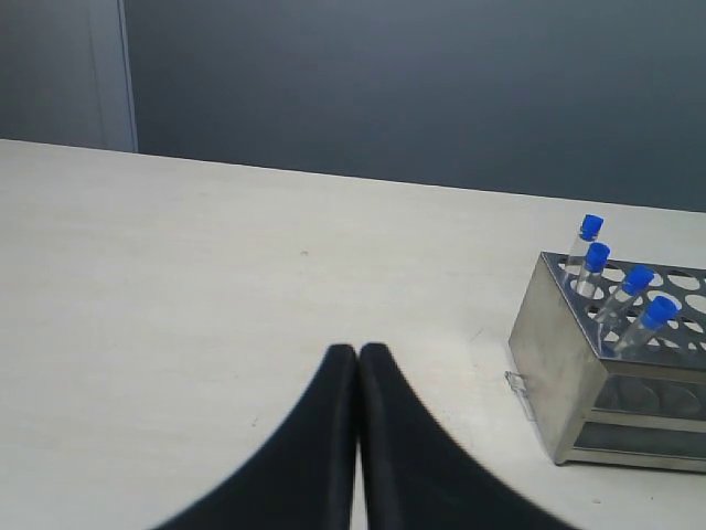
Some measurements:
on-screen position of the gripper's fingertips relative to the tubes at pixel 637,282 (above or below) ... below
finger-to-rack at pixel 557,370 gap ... 0.281 metres
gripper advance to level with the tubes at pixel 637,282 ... 0.219 metres
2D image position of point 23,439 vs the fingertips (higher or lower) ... lower
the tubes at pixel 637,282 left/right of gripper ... right
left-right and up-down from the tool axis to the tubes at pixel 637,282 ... right: 0.181 metres, down: 0.076 metres
